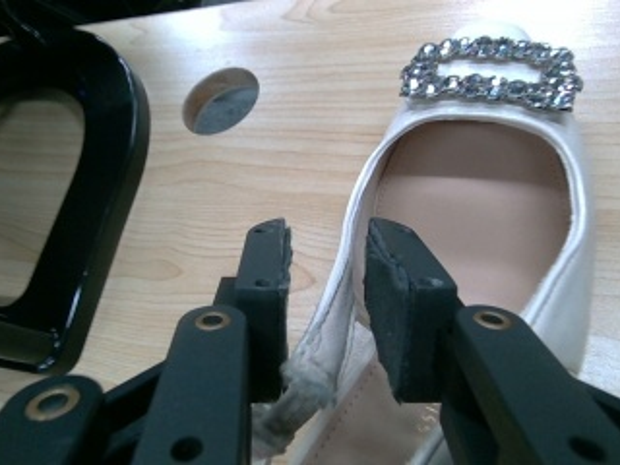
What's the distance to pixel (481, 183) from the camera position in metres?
0.165
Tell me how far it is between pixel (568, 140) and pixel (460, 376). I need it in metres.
0.100
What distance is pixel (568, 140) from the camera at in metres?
0.135
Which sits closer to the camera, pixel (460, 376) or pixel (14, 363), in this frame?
pixel (460, 376)
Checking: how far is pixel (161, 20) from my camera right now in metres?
0.296
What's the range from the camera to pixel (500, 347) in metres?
0.065
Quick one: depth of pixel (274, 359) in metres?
0.081
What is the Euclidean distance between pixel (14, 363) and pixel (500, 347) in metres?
0.218
